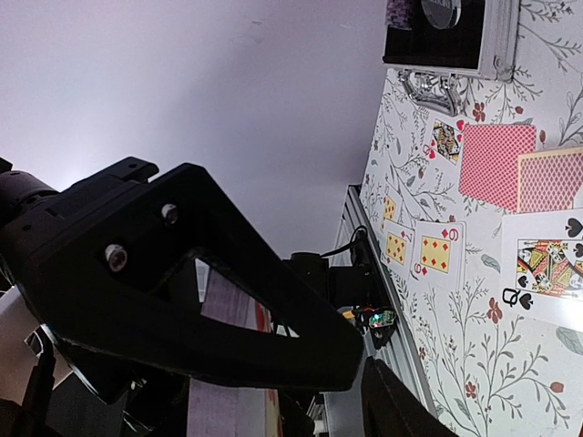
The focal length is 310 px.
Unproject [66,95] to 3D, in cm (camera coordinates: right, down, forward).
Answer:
(-41.5, -22.4, 43.6)

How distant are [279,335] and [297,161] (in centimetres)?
53.0

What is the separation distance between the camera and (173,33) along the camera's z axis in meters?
0.409

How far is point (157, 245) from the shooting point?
0.079 m

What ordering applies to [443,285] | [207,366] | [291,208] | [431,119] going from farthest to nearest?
[291,208]
[431,119]
[443,285]
[207,366]

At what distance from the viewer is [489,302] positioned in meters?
0.206

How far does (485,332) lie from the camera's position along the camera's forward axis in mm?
205

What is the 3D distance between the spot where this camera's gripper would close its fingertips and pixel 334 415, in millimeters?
662

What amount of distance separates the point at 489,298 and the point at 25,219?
11.03 inches

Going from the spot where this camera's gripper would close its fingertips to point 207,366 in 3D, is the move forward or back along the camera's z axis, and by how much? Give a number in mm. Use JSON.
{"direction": "back", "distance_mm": 33}

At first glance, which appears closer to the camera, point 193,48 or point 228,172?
point 193,48

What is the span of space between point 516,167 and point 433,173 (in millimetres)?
122

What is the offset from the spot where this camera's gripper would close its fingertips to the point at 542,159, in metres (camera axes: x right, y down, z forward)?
(0.144, -0.086, 0.046)

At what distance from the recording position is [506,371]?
0.564ft

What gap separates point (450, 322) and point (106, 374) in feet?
0.908

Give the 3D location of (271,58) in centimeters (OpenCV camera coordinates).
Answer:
(-3.6, -25.5, 45.7)

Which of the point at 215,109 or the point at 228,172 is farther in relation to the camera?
the point at 228,172

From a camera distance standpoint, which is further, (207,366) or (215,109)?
(215,109)

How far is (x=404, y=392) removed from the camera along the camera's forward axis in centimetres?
6.9

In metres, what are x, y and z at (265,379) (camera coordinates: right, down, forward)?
(-0.006, 0.036, 0.062)

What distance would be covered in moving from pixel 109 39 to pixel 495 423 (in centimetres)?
68.4

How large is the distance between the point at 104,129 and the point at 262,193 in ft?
1.113

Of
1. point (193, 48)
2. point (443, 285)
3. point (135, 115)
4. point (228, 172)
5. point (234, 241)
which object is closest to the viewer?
point (234, 241)

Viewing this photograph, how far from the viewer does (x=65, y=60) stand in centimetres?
39.5

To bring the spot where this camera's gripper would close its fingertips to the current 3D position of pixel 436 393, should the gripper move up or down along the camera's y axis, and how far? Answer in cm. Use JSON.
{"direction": "down", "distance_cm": 12.7}

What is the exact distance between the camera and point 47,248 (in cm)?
5.6

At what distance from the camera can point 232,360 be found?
60 millimetres
